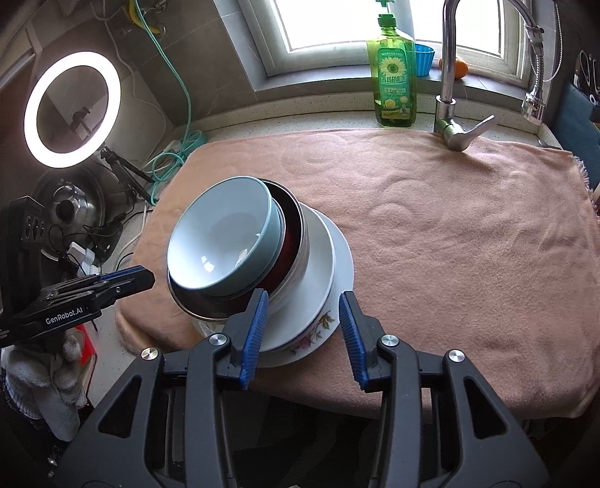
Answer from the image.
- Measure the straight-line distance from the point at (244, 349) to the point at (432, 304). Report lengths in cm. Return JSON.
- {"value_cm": 21.5}
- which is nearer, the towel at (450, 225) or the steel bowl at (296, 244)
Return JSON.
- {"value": "steel bowl"}
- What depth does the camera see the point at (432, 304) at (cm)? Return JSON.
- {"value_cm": 21.3}
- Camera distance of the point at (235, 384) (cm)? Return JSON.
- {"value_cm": 6.5}
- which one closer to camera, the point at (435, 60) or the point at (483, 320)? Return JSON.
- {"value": "point at (483, 320)"}
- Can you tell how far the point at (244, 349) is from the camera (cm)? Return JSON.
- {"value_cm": 7.5}
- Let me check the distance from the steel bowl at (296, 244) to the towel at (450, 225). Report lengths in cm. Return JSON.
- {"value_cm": 20.7}
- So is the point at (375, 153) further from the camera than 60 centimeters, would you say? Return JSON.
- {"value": false}
